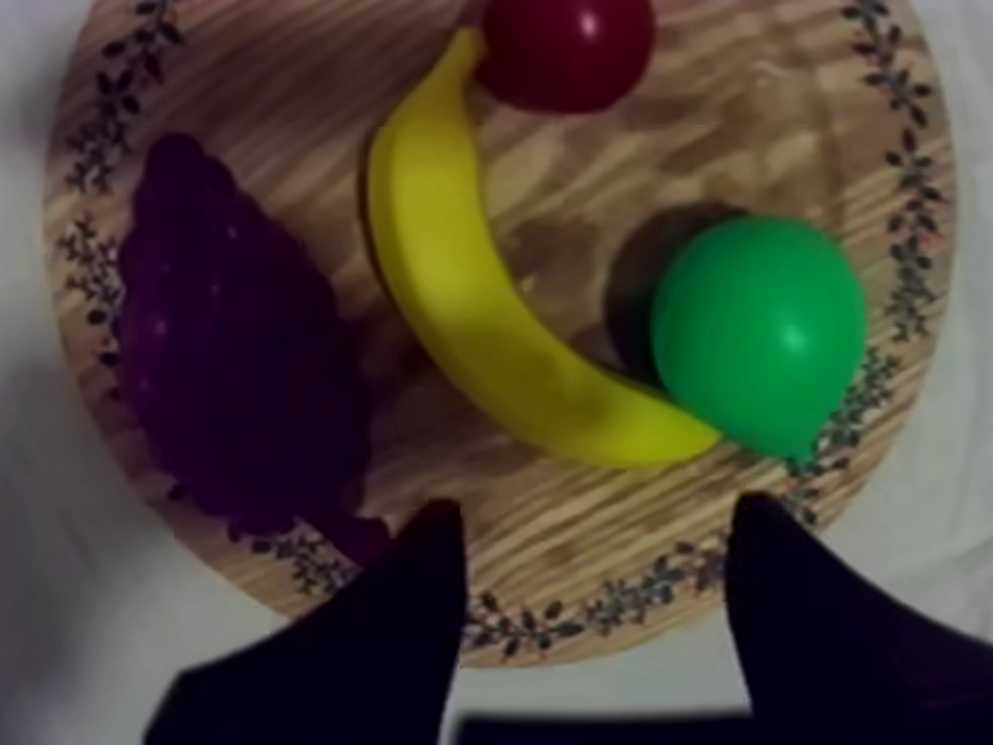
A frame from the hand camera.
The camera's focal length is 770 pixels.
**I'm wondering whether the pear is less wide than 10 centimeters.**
Yes.

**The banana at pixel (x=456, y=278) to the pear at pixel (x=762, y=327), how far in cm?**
8.6 centimeters.

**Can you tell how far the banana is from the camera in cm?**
20.9 centimeters.

